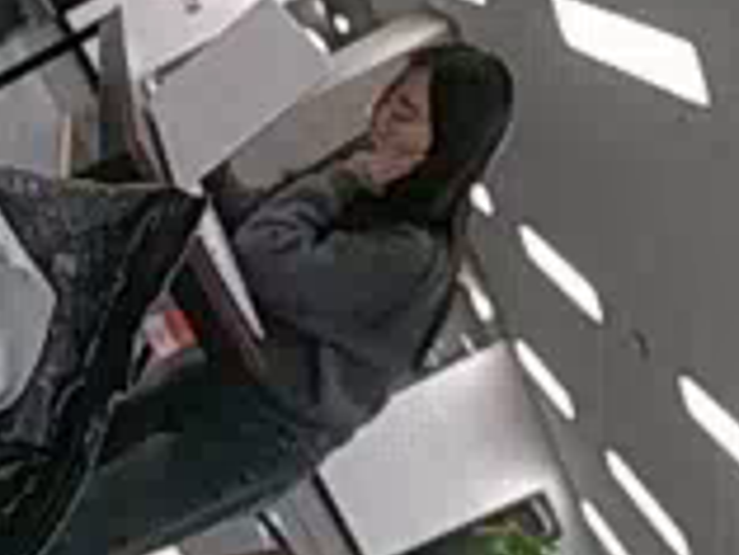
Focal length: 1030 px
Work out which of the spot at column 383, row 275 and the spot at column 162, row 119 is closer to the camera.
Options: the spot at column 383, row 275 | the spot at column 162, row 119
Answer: the spot at column 162, row 119
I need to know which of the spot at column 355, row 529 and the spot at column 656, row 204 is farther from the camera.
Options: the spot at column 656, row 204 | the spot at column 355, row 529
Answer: the spot at column 355, row 529
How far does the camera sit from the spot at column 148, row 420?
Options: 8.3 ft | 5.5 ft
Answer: 5.5 ft
